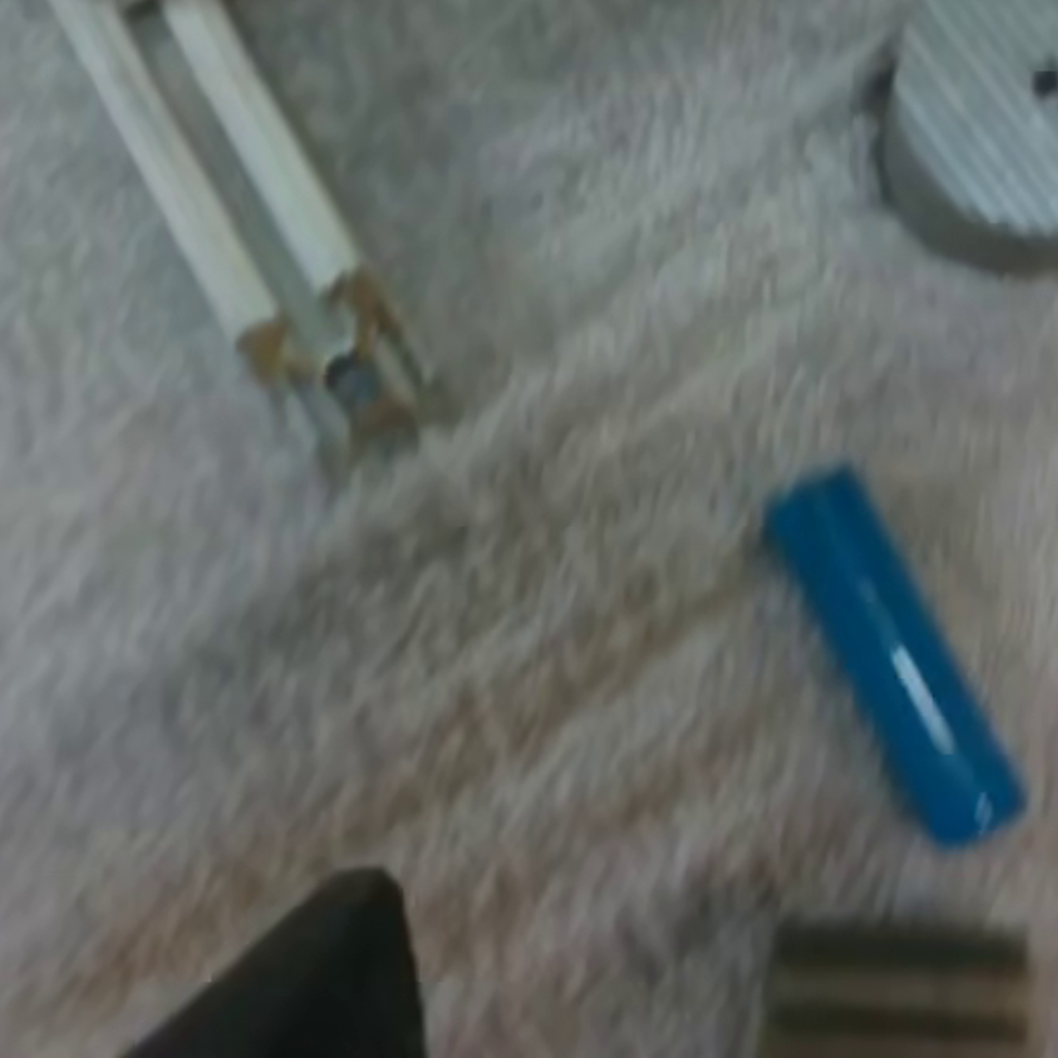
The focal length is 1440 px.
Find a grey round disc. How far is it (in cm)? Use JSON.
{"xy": [1049, 51], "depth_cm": 23.6}
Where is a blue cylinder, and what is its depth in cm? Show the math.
Position in the image: (945, 755)
Edge pixels: (801, 485), (986, 833)
Size in the image = sqrt((986 - 801)^2 + (833 - 485)^2) = 394 px
Physical size: about 6.5 cm
Distance from the camera = focal length * physical size / size in the image = 1440 * 6.5 / 394 = 23.8 cm
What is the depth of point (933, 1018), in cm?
21.8
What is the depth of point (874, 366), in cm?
25.9
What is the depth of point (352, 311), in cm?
24.1
